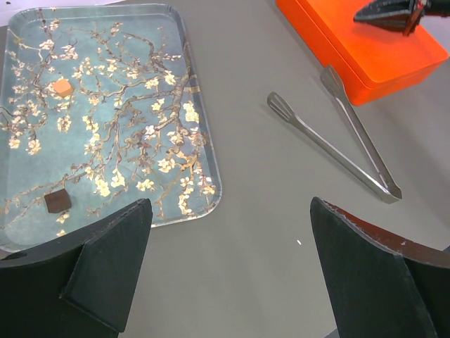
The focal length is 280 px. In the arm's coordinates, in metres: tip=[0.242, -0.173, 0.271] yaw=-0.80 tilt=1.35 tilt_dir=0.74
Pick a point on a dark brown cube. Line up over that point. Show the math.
Dark brown cube: at (58, 200)
Spot straight below the gripper: (208, 267)
Error right in the image ≈ -0.206 m
Error up in the image ≈ 0.076 m
Image right, in the arm's axes = (cos(yaw), sin(yaw)) = (cos(-0.80), sin(-0.80)) = (0.697, -0.717)
Image up, in the arm's axes = (-sin(yaw), cos(yaw)) = (0.717, 0.697)
Move = error right × image right + error up × image up = -0.206 × (0.697, -0.717) + 0.076 × (0.717, 0.697) = (-0.089, 0.201) m
Target = tip + move = (0.242, -0.173) + (-0.089, 0.201) = (0.153, 0.028) m
Length of the move = √((-0.089)² + 0.201²) = 0.220 m
Already lined up (within 0.02 m)? 0.220 ≥ 0.02, so no
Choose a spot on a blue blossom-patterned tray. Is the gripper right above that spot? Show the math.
Blue blossom-patterned tray: at (125, 140)
Spot straight below the gripper: (208, 267)
Error right in the image ≈ -0.139 m
Error up in the image ≈ 0.184 m
Image right, in the arm's axes = (cos(yaw), sin(yaw)) = (cos(-0.80), sin(-0.80)) = (0.697, -0.717)
Image up, in the arm's axes = (-sin(yaw), cos(yaw)) = (0.717, 0.697)
Move = error right × image right + error up × image up = -0.139 × (0.697, -0.717) + 0.184 × (0.717, 0.697) = (0.035, 0.228) m
Target = tip + move = (0.242, -0.173) + (0.035, 0.228) = (0.277, 0.055) m
Length of the move = √(0.035² + 0.228²) = 0.231 m
Lined up (within 0.02 m)? 0.231 ≥ 0.02, so no
